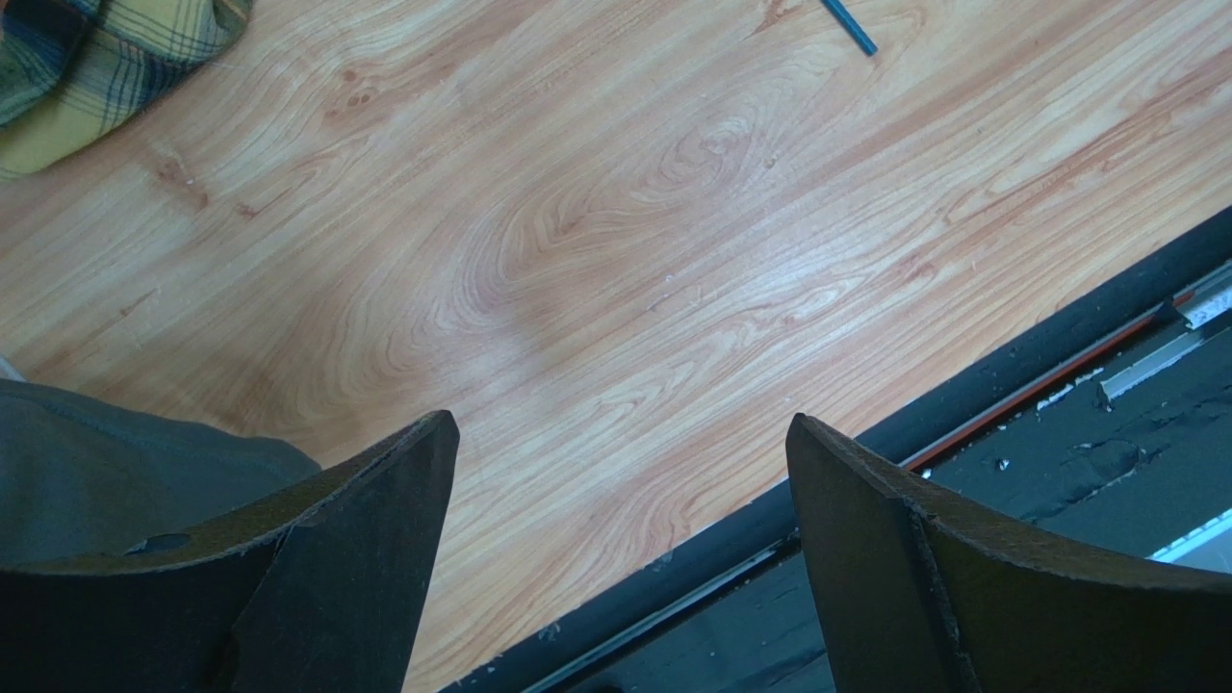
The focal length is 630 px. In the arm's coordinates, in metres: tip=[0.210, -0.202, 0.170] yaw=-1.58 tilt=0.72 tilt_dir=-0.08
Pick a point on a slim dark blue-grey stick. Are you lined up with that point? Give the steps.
Slim dark blue-grey stick: at (866, 41)
Where the gripper would land, going straight down: (604, 338)
Error right in the image ≈ 0.122 m
Error up in the image ≈ 0.140 m
Image right, in the arm's axes = (cos(yaw), sin(yaw)) = (cos(-1.58), sin(-1.58)) = (-0.009, -1.000)
Image up, in the arm's axes = (-sin(yaw), cos(yaw)) = (1.000, -0.009)
Move = error right * image right + error up * image up = 0.122 * (-0.009, -1.000) + 0.140 * (1.000, -0.009) = (0.139, -0.123) m
New position = tip + move = (0.210, -0.202) + (0.139, -0.123) = (0.349, -0.325) m
Distance to move = sqrt(0.139^2 + (-0.123)^2) = 0.186 m
Lined up (within 0.02 m)? 0.186 >= 0.02, so no
